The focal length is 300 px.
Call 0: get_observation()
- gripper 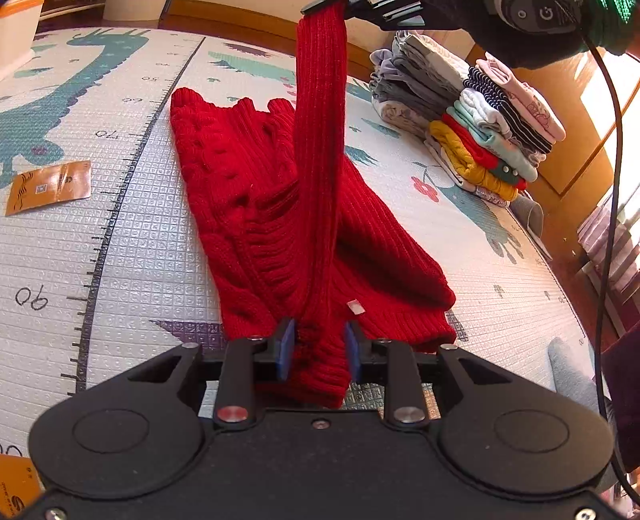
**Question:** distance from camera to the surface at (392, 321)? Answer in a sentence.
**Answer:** From the lens, the surface at (392, 321) is about 203 mm away.

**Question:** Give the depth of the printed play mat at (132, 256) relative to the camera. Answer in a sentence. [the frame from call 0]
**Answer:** The camera sees the printed play mat at (132, 256) at a depth of 174 mm.

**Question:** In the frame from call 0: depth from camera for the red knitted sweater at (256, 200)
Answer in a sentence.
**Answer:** The depth at the red knitted sweater at (256, 200) is 231 mm.

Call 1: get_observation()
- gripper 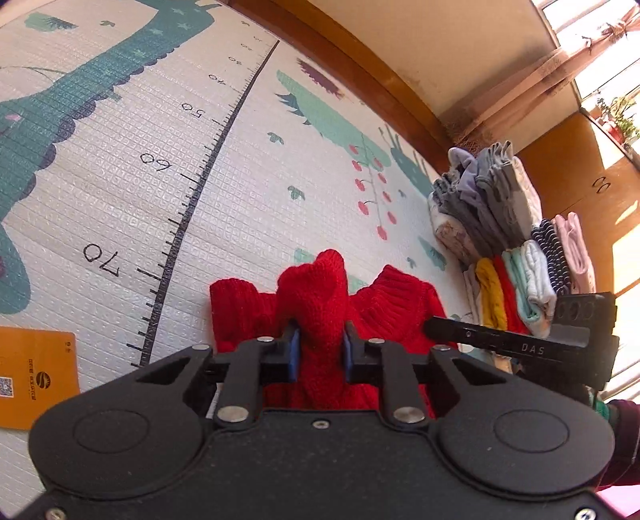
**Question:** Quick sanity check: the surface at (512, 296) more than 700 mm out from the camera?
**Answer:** No

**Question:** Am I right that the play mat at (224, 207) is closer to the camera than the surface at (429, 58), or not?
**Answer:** Yes

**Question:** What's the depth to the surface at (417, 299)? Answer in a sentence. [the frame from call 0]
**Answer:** Looking through the camera, the surface at (417, 299) is about 234 mm away.

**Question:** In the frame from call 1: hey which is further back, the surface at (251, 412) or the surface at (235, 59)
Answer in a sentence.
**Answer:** From the camera's viewpoint, the farther of the surface at (251, 412) and the surface at (235, 59) is the surface at (235, 59).

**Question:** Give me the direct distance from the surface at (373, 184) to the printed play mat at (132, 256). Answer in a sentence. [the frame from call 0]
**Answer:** Between the surface at (373, 184) and the printed play mat at (132, 256), the distance is 304 mm.

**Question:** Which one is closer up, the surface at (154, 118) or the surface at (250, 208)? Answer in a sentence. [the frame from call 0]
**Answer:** Of the surface at (154, 118) and the surface at (250, 208), the lower depth value goes to the surface at (250, 208).

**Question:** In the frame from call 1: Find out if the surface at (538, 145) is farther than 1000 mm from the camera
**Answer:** Yes

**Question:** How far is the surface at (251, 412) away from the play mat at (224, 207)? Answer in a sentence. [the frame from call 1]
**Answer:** The vector from the surface at (251, 412) to the play mat at (224, 207) has a length of 215 mm.

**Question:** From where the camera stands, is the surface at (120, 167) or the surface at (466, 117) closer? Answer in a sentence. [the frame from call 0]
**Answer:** Of the surface at (120, 167) and the surface at (466, 117), the camera is closer to the surface at (120, 167).

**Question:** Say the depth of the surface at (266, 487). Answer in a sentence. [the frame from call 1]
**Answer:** Seen from the camera, the surface at (266, 487) lies at a depth of 39 mm.

